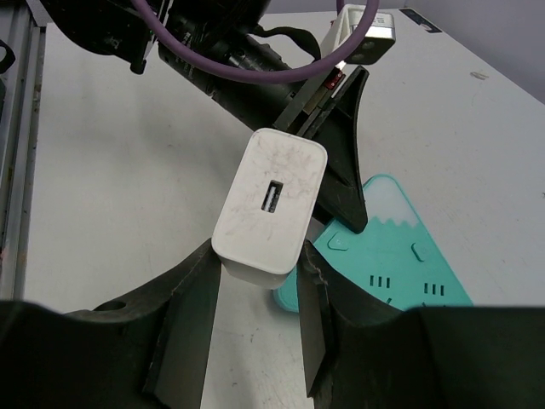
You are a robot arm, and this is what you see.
- Verify: width of the white charger plug at (258, 238) > 2 inches?
- no
- Guess the length of the white charger plug at (258, 238). Report lengths in inches.
- 2 inches
- What's the camera's distance to the white charger plug at (258, 238)? Report lengths in inches.
- 5 inches
